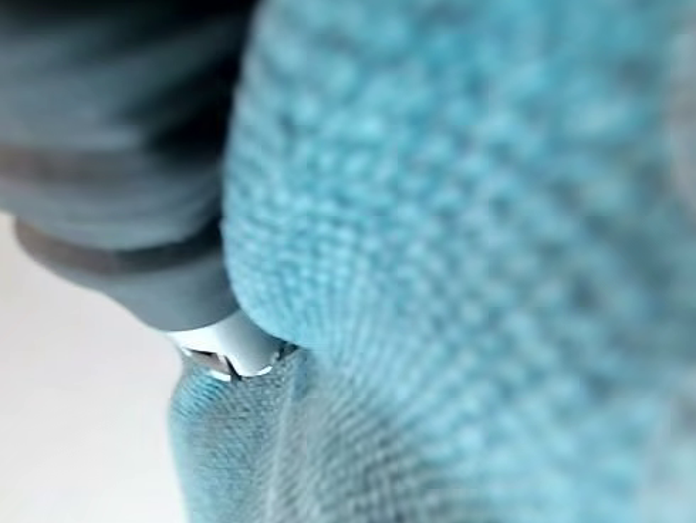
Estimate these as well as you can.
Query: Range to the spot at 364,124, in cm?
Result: Approx. 5.4 centimeters
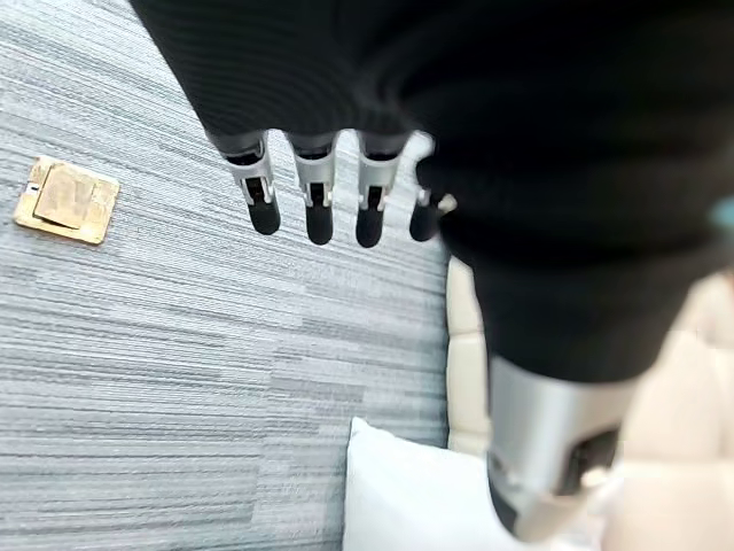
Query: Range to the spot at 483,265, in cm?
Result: Approx. 6.8 centimeters
